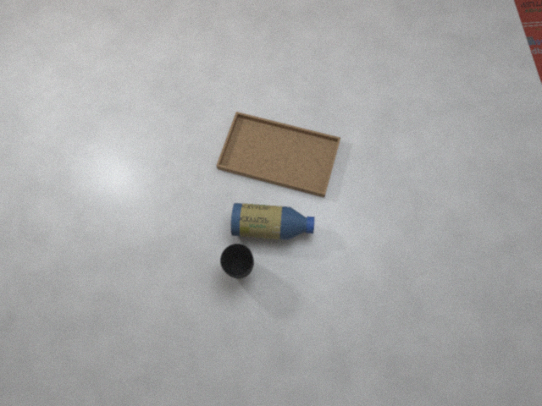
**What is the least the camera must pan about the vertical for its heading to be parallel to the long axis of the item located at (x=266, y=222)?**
81°

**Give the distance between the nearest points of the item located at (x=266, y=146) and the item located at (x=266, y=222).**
4.6cm

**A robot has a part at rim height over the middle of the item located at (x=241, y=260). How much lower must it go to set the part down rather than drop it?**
6.3cm

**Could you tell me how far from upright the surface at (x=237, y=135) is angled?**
89°

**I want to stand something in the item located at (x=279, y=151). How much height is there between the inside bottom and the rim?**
1.3cm

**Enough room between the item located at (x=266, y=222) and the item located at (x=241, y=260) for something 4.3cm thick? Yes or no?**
no

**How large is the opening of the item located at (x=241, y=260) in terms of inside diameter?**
5.1cm

